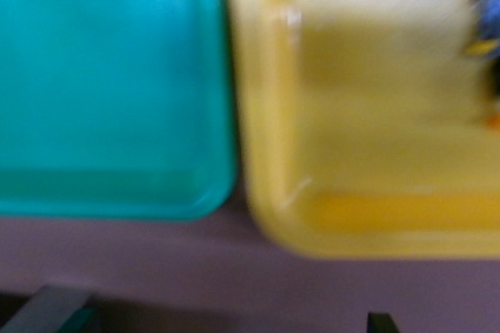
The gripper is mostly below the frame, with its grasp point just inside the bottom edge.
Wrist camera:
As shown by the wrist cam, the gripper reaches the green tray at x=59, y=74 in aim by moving up.
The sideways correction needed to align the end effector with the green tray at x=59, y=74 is 10.4 cm left.
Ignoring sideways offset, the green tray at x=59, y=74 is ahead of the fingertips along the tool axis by 10.1 cm.
